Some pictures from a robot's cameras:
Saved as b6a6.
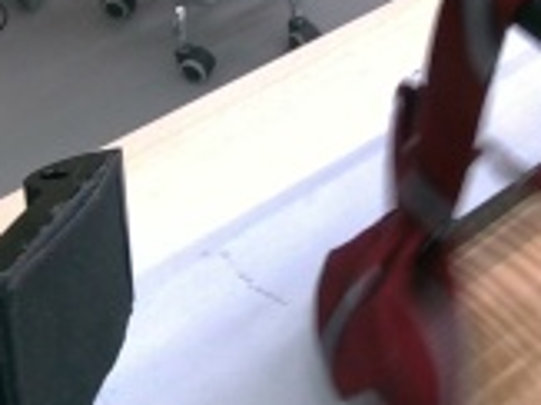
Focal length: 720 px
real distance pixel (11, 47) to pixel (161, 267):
47.1 inches
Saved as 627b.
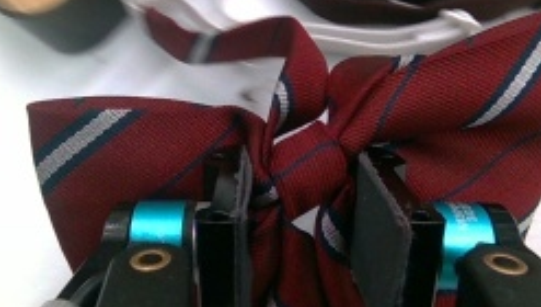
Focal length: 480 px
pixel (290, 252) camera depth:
3.9 inches
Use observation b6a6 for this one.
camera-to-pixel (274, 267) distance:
12.0 inches
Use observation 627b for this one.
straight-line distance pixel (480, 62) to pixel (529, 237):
3.0 inches
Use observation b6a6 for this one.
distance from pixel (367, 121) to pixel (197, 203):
3.9 inches
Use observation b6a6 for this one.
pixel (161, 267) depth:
12.1 inches
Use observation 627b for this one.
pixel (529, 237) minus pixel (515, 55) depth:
2.1 inches
